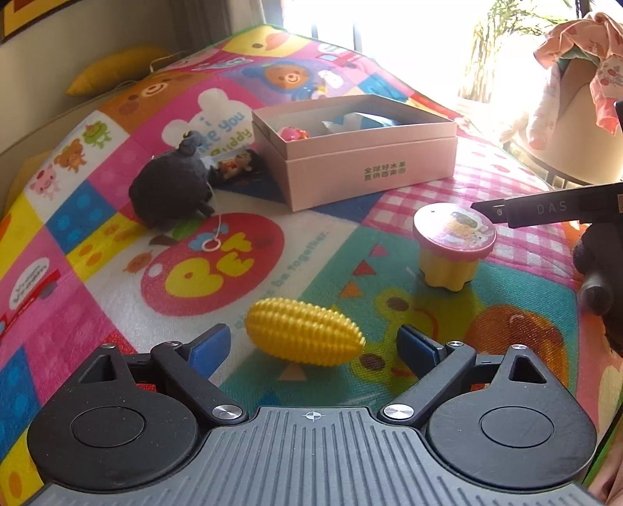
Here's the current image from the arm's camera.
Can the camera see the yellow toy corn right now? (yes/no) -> yes
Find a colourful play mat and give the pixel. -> <97, 249>
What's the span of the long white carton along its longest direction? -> The camera can't see the long white carton from here.
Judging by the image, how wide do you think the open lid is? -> I can't spot any open lid.
